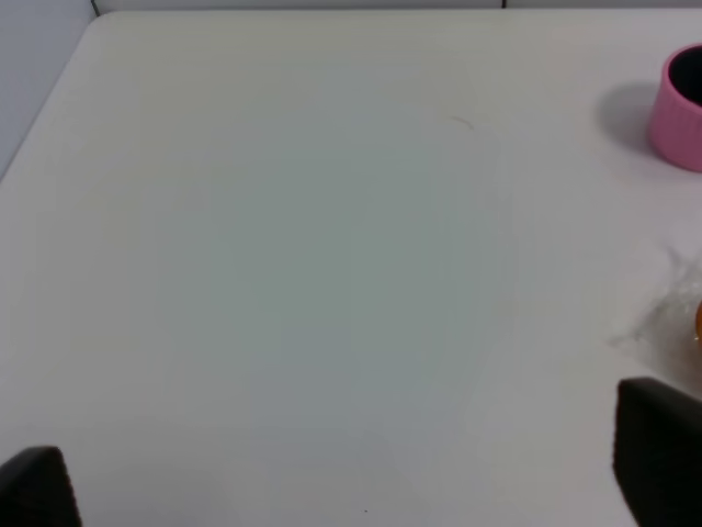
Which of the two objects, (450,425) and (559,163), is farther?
(559,163)

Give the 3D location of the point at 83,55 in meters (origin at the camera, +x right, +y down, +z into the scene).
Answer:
(-0.258, -0.197, 0.653)

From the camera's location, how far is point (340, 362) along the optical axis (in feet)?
1.39

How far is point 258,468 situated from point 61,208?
27.3 centimetres

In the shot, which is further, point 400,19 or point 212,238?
point 400,19

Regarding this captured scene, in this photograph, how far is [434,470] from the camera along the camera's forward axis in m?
0.38

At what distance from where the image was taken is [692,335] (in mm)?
425

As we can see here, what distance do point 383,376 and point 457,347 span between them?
52 millimetres

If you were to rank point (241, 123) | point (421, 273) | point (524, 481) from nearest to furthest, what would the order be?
point (524, 481) < point (421, 273) < point (241, 123)

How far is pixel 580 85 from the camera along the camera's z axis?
0.59m

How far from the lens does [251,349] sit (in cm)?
43.3

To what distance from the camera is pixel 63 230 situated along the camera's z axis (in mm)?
508

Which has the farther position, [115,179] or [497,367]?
[115,179]

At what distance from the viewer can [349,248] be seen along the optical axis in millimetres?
484

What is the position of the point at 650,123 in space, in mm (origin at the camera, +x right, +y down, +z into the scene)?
(239, -107, 535)

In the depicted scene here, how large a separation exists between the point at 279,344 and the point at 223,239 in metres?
0.10

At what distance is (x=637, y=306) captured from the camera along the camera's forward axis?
440 millimetres

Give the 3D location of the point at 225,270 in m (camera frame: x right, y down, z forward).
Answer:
(-0.089, 0.009, 0.476)

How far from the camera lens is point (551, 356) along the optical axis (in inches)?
16.53

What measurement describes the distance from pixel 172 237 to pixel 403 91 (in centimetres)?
24.3

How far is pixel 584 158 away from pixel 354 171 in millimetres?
181

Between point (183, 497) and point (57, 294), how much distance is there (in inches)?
7.16

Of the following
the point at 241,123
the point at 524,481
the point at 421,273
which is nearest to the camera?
the point at 524,481
